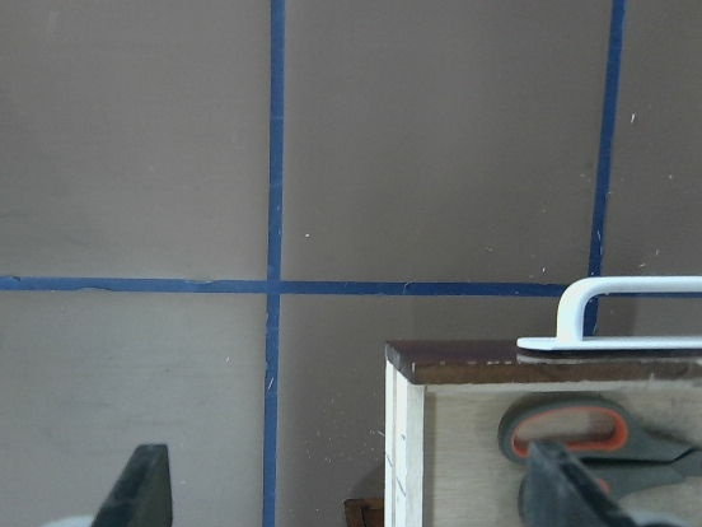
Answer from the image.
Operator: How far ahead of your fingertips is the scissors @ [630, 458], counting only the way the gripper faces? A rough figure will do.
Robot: Roughly 16 centimeters.
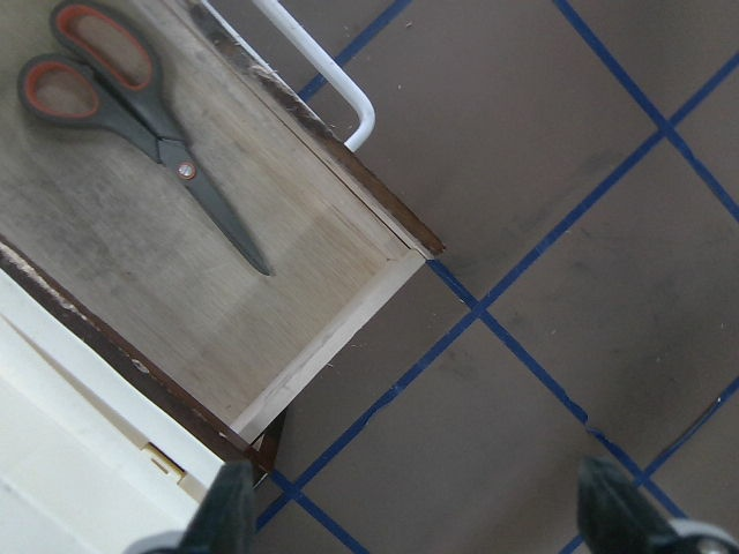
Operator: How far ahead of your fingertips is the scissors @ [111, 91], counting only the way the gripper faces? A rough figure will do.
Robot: Roughly 17 centimeters.
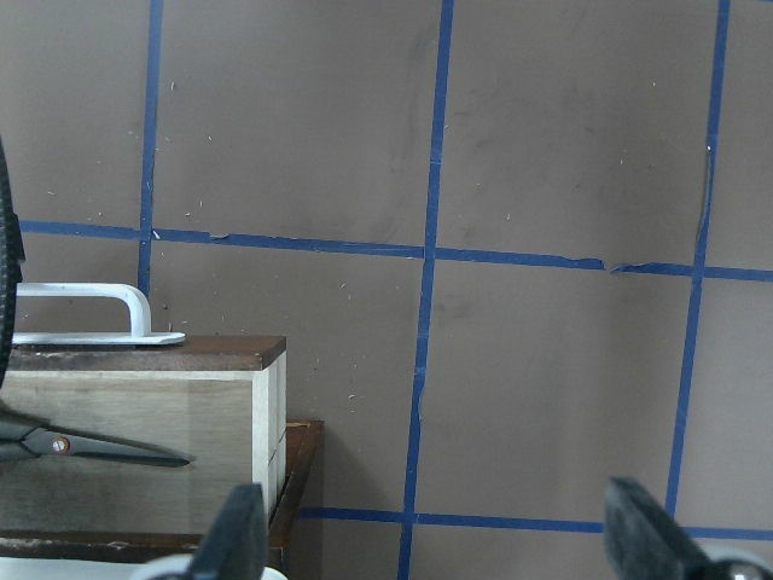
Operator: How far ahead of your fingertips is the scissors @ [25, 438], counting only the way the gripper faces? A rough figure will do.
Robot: Roughly 15 centimeters.
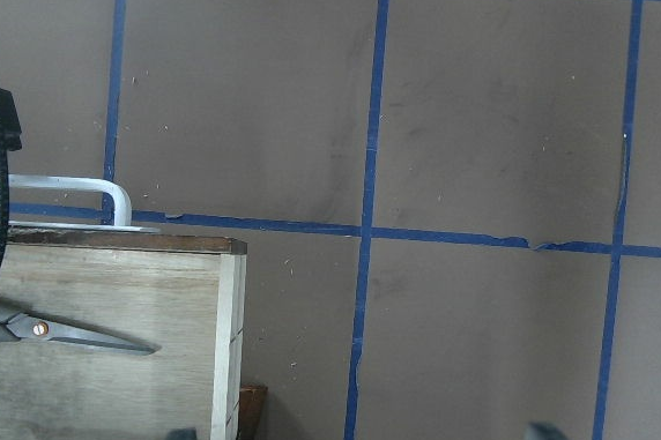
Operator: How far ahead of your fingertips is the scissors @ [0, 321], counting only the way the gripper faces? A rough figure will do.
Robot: Roughly 21 centimeters.
